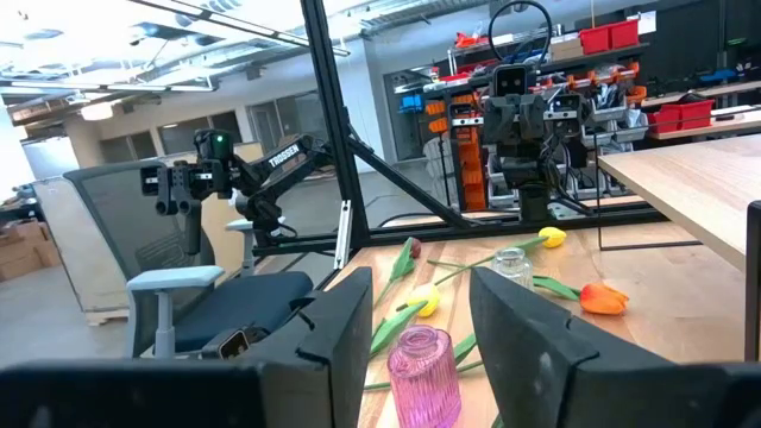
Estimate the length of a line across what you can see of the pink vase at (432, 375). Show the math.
Real size ≈ 5.5 cm
Opposite edges: (391, 382), (456, 372)
Apparent size = √((456 - 391)² + (382 - 372)²) = 66 px
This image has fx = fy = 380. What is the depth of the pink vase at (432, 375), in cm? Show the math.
Distance from the camera = focal length · real size / apparent size = 380 · 5.5 / 66 = 31.7 cm
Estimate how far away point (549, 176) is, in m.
0.694
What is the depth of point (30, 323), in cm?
316.5
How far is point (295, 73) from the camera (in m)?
5.264
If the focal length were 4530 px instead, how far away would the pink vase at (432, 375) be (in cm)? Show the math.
Distance from the camera = focal length · real size / apparent size = 4530 · 5.5 / 66 = 377.5 cm
